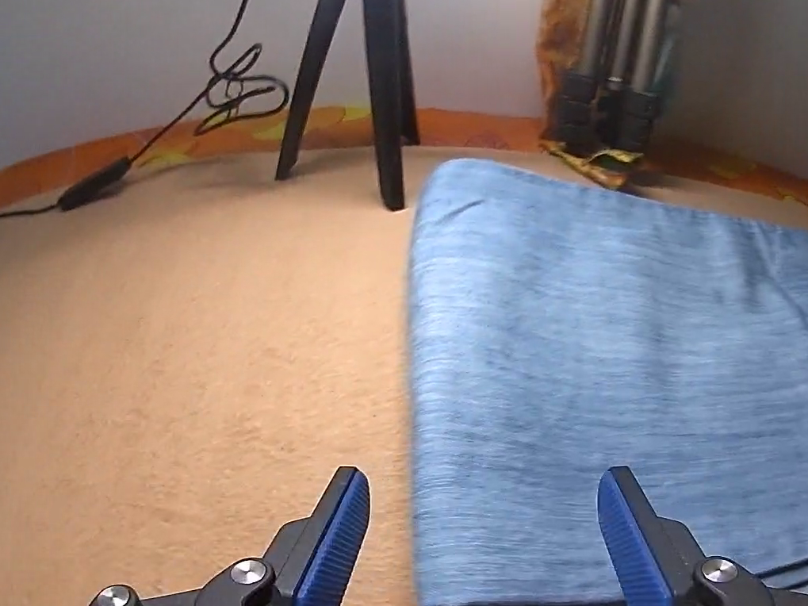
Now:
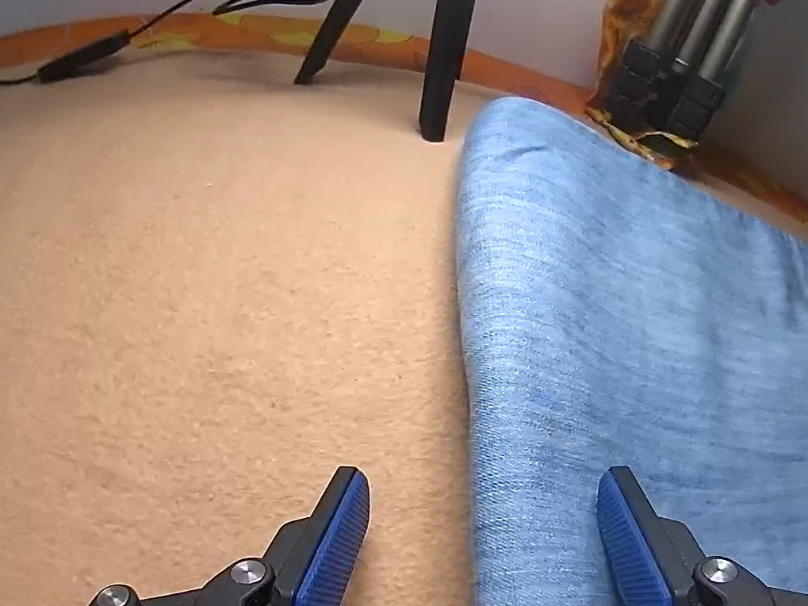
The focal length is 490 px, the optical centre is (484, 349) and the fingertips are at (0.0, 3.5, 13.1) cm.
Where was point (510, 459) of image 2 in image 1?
[432, 467]
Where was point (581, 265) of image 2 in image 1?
[511, 301]
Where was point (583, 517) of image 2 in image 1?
[501, 505]
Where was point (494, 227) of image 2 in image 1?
[430, 286]
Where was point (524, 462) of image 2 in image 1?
[444, 467]
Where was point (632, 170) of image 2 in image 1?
[573, 199]
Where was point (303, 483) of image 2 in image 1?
[307, 502]
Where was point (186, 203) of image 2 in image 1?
[201, 303]
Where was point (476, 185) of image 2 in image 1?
[419, 251]
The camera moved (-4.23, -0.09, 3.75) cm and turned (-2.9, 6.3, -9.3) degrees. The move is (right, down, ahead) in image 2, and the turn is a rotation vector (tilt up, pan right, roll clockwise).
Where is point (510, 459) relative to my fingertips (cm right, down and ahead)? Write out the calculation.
Match in image 1: (432, 467)
Lens distortion: small
Corrected for the turn = (432, 467) rotated by (2.9, -6.3, 9.3) degrees = (361, 429)
Shift in x = 361 − 510 = -149 px
Pixels from centre = 361 − 484 = -123 px
Depth = (focal length × move right − pixels from centre × move ahead) / shift = (490 × (-4.23) − (-123) × 3.75) / (-149) = (-2072.7 − (-461.25)) / (-149) = -1611.45 / (-149) = 10.8 cm
Right of the camera = (x − centre x) × depth / focal length = (510 − 484) × 10.8 / 490 = 0.6 cm
Down from the camera = (y − centre y) × depth / focal length = (459 − 349) × 10.8 / 490 = 2.4 cm
From the fingertips = (right, down, depth) − fingertips = (0.6, 2.4, 10.8) − (0.0, 3.5, 13.1) = (0.6, -1.1, -2.3) cm
Between the fingers? maybe
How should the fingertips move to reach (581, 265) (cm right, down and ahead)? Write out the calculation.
Match in image 1: (511, 301)
Lens distortion: small
Corrected for the turn = (511, 301) rotated by (2.9, -6.3, 9.3) degrees = (467, 277)
Shift in x = 467 − 581 = -114 px
Pixels from centre = 467 − 484 = -17 px
Depth = (focal length × move right − pixels from centre × move ahead) / shift = (490 × (-4.23) − (-17) × 3.75) / (-114) = (-2072.7 − (-63.75)) / (-114) = -2008.95 / (-114) = 17.6 cm
Right of the camera = (x − centre x) × depth / focal length = (581 − 484) × 17.6 / 490 = 3.5 cm
Down from the camera = (y − centre y) × depth / focal length = (265 − 349) × 17.6 / 490 = -3.0 cm
From the fingertips = (right, down, depth) − fingertips = (3.5, -3.0, 17.6) − (0.0, 3.5, 13.1) = (3.5, -6.5, 4.5) cm
Between the fingers? no
